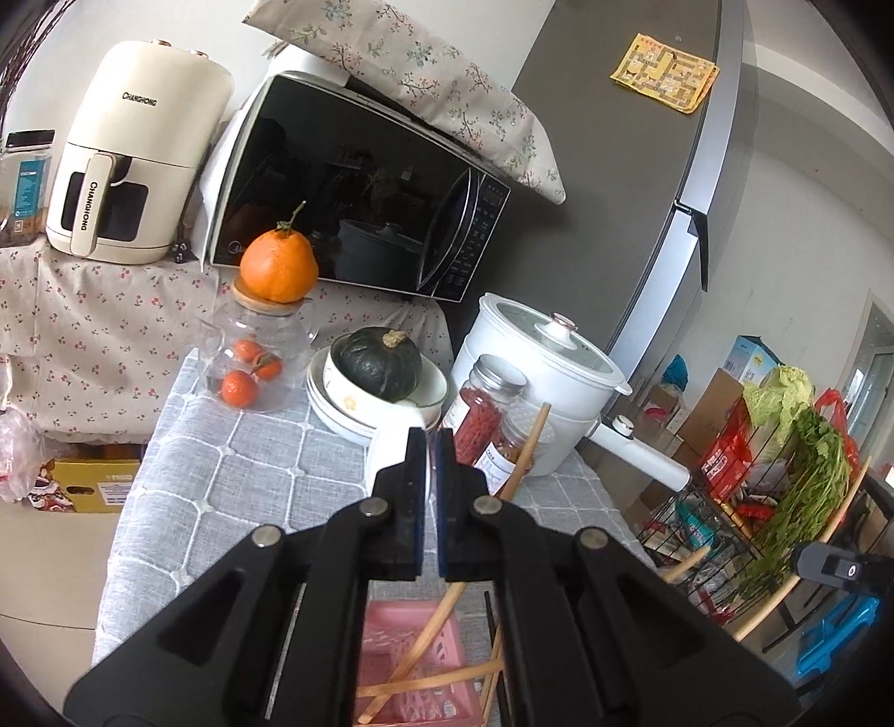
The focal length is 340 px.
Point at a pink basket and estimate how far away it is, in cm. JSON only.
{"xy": [392, 627], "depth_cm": 14.0}
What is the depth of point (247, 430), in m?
0.310
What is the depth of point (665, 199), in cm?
50.5
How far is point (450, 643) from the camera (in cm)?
12.5
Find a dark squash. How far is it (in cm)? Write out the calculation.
Position in the image: (377, 359)
Edge pixels: (344, 341), (419, 379)
Size in the image = √((419 − 344)² + (379 − 341)²) = 84 px
Real size ≈ 9.6 cm
Depth = focal length × real size / size in the image = 340 × 9.6 / 84 = 38.9 cm
